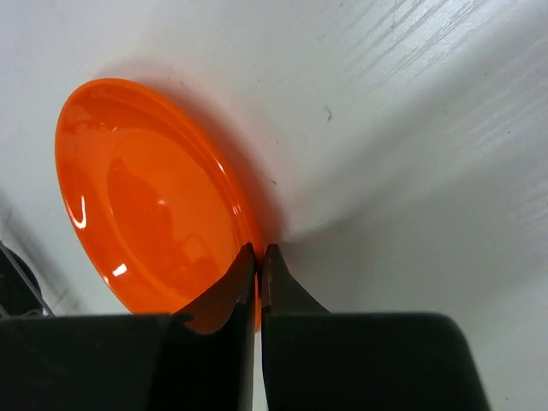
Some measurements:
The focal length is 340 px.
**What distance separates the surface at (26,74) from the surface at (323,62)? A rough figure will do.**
Estimated: 7 inches.

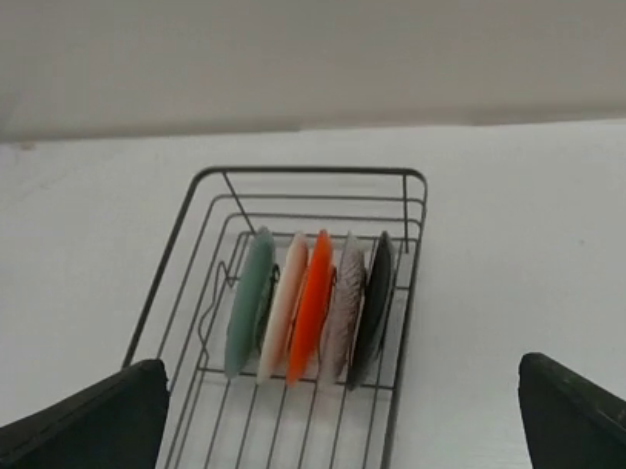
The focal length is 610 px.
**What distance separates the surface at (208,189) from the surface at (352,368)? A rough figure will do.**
Estimated: 14 inches.

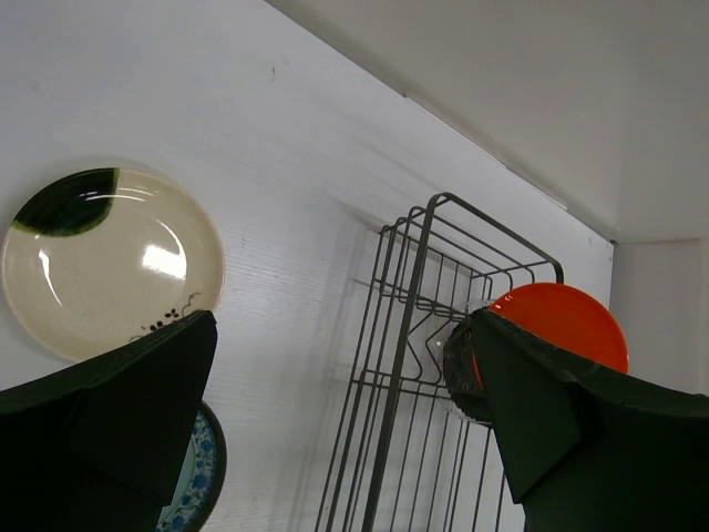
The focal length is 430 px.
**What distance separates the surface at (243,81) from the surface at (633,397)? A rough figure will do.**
Estimated: 16 inches.

